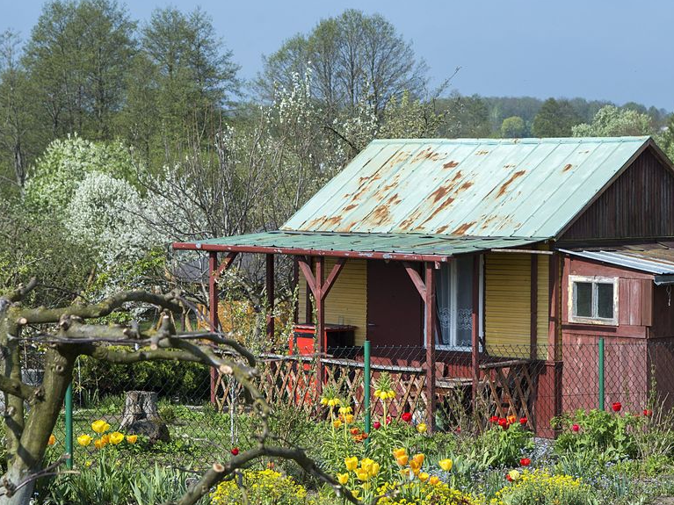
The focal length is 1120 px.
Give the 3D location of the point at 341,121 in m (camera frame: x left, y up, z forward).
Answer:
(-0.14, 4.00, 34.26)

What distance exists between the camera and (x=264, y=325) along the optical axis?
15933 mm

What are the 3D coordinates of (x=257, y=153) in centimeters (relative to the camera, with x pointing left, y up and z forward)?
(170, 211, 2390)

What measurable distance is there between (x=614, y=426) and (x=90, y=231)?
18528 millimetres

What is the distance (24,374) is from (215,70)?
39864 mm

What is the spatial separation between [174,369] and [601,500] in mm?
9997

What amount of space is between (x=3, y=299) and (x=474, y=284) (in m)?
11.9

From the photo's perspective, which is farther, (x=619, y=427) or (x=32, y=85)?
(x=32, y=85)

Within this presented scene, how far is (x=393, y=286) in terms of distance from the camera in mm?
18647

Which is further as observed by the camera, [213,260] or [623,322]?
[213,260]

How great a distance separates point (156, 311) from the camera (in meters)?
23.7

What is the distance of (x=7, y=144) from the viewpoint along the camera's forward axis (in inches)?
2046

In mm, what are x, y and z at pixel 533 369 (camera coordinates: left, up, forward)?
(-2851, -1693, 16085)

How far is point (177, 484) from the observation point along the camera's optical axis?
978 cm

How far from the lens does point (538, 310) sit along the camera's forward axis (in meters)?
16.2

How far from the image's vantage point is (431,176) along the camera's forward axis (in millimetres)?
19061

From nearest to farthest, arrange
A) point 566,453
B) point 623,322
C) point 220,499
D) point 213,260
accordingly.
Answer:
point 220,499
point 566,453
point 623,322
point 213,260

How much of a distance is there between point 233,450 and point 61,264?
13.2m

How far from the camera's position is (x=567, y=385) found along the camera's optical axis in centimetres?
1580

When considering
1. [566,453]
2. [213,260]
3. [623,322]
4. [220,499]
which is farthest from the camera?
[213,260]

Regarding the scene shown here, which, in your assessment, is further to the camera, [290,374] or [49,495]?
[290,374]

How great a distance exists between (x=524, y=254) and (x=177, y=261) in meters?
11.7

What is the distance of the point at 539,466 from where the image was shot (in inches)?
462
